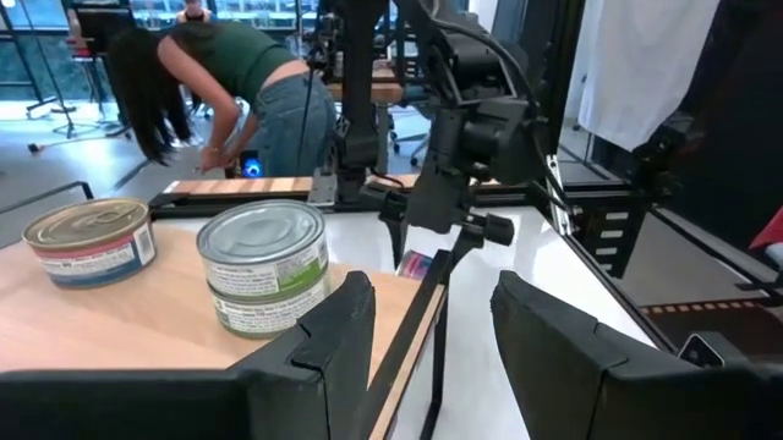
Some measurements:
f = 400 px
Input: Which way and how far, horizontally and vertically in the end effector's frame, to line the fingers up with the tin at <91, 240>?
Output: Left by 24.3 centimeters and down by 5.8 centimeters.
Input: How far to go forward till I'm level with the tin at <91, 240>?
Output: 18.0 centimeters.
